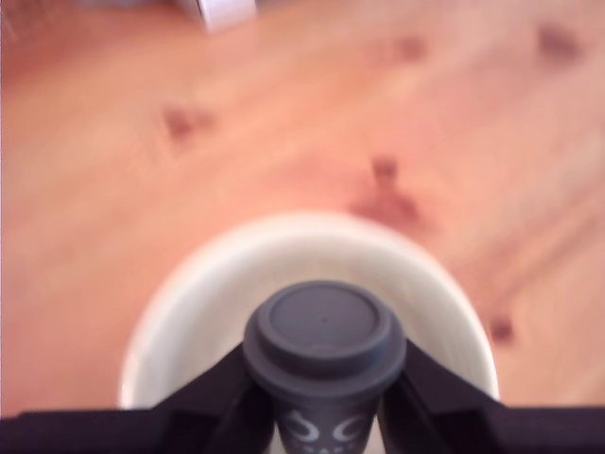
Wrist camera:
If I'm looking through this camera, how far away is the surface at (366, 365) in cm? Format: JSON -> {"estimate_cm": 7.9}
Of the surface at (165, 182) and the surface at (388, 437), which one is farther from the camera? Format: JSON -> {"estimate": "surface at (165, 182)"}
What's the depth of the surface at (415, 369) in this frame in cm? Format: JSON -> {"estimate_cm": 9.2}
How far would I have to move to get from the surface at (366, 365) to the surface at (165, 182) in a straight line in cm? Format: JSON -> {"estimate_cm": 19.9}
What's the camera's distance to the surface at (184, 427) in cm? Format: JSON -> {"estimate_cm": 6.2}
